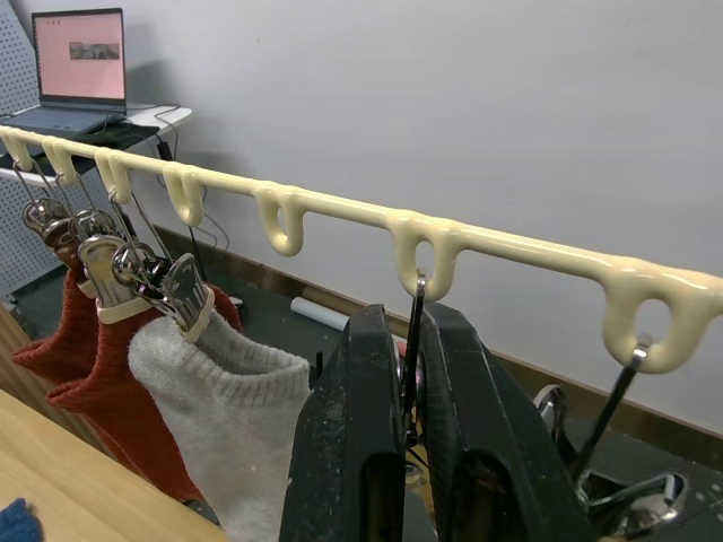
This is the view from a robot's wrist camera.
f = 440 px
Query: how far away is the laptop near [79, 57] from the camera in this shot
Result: 1.053 m
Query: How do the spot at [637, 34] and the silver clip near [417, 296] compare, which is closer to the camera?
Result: the silver clip near [417, 296]
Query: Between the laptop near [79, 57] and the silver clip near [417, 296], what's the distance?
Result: 1.281 m
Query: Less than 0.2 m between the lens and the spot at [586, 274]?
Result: yes
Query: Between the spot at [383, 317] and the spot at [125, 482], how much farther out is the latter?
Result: 0.241 m
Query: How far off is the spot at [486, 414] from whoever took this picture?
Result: 0.064 m
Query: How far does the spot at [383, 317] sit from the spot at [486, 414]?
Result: 0.030 m
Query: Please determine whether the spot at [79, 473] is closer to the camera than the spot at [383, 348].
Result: no
